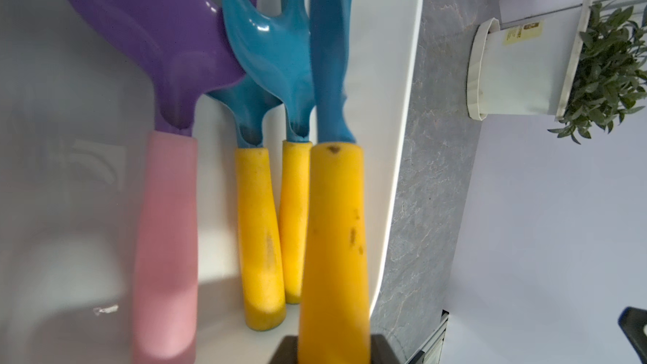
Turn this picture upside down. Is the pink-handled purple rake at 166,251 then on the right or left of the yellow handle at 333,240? right
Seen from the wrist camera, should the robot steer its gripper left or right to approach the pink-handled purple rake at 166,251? left
